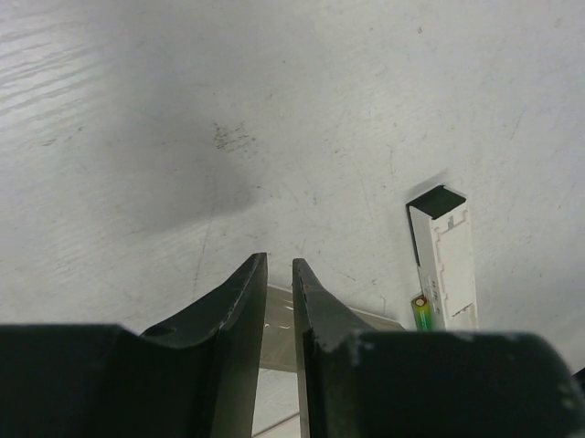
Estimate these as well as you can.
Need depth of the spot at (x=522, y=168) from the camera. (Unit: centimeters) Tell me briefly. Measured from the camera, the spot at (x=522, y=168) is 24.7 centimeters away.
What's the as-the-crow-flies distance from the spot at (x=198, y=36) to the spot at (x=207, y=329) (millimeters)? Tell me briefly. Measured in 3D, the distance from the spot at (x=198, y=36) to the spot at (x=207, y=329) is 117 millimeters.
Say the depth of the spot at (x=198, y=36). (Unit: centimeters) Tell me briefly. The distance from the camera to the spot at (x=198, y=36) is 14.0 centimeters.
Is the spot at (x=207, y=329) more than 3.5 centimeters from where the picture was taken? Yes.
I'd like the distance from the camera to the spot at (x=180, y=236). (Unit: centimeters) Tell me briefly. From the viewpoint of this photo, the spot at (x=180, y=236) is 17.2 centimeters away.
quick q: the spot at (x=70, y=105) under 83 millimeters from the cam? No.
